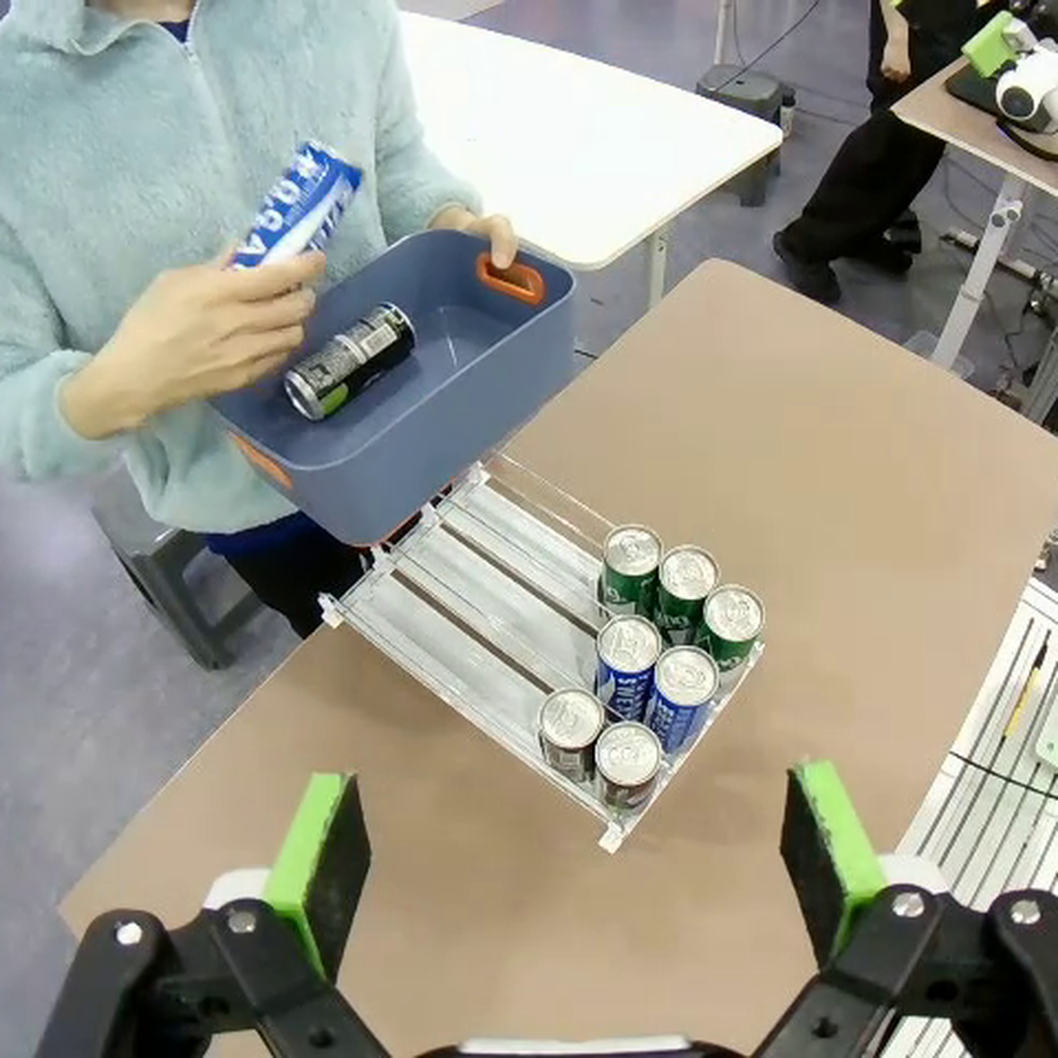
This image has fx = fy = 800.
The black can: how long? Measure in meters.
0.125 m
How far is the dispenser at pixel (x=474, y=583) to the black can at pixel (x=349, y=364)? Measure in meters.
0.276 m
